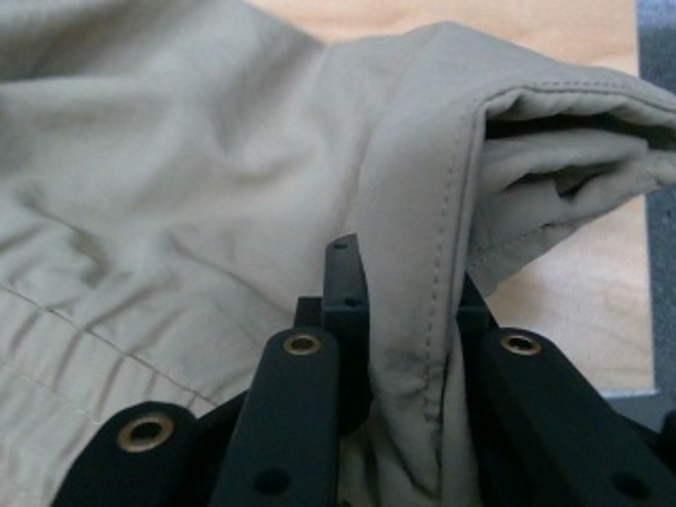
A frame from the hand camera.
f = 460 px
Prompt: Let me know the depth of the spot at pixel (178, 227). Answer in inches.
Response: 5.0

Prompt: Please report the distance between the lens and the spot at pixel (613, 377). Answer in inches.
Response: 4.9

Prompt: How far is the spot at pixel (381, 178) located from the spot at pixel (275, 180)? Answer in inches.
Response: 2.6

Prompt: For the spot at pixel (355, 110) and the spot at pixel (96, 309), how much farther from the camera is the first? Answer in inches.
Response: 1.6

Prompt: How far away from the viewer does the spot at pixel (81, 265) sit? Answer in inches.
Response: 4.4

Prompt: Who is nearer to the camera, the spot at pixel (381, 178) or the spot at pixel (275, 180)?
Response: spot at pixel (381, 178)

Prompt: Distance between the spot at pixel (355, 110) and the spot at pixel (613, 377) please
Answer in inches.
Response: 4.2

